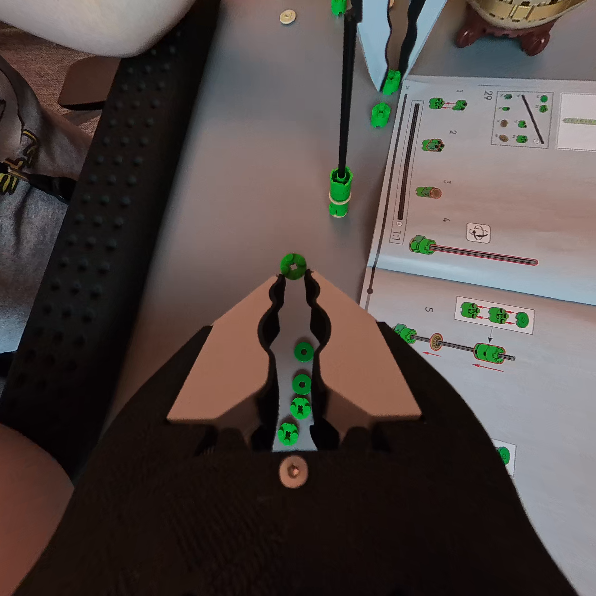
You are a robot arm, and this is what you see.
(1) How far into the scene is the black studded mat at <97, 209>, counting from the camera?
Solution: approximately 236 millimeters
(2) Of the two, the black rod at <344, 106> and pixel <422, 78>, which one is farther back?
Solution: pixel <422, 78>
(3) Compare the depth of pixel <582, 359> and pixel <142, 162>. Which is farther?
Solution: pixel <142, 162>
